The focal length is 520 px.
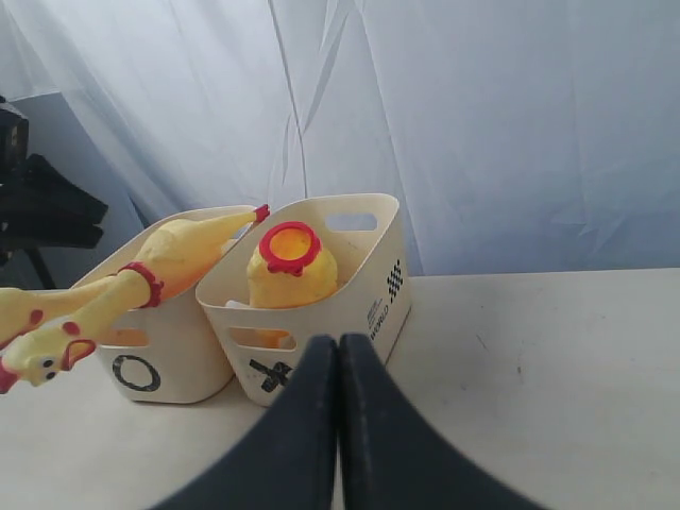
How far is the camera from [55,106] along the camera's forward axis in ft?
3.635

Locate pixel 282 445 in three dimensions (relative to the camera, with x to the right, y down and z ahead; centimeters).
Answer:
(-0.8, 3.0, 7.4)

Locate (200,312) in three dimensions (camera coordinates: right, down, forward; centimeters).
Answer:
(-14.6, 8.5, 55.5)

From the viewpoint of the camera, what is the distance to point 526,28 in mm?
633

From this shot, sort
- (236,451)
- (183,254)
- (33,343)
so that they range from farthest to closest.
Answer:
1. (183,254)
2. (33,343)
3. (236,451)

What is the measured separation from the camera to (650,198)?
0.685m

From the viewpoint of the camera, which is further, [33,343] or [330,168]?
[330,168]

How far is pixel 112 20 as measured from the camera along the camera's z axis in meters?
0.852

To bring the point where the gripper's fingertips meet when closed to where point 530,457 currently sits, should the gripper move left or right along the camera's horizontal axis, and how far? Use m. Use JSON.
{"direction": "right", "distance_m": 0.161}

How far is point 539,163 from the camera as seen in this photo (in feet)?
2.337

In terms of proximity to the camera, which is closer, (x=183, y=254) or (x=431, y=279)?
(x=183, y=254)

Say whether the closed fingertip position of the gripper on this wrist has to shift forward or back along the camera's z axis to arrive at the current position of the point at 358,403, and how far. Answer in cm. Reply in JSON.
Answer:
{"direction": "back", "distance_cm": 3.4}

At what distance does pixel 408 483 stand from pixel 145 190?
116.1 centimetres

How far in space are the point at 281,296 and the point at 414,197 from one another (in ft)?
1.354

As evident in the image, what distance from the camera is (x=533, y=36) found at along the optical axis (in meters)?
0.634

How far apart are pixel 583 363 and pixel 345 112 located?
0.462 metres

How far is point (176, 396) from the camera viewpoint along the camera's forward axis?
595 mm

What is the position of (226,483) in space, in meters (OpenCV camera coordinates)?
(-0.014, 0.031, 0.064)

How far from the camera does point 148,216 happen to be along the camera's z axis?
119.4 cm

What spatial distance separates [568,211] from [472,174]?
0.141 m

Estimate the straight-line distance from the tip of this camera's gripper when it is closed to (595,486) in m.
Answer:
0.381

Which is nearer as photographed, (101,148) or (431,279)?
(431,279)

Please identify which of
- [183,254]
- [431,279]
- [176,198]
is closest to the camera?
[183,254]

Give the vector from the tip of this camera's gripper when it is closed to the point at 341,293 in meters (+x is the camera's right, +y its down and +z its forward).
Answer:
(0.004, 0.023, 0.348)

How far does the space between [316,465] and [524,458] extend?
0.433 meters

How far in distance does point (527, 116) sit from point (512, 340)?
29.9 cm

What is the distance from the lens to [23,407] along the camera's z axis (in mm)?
681
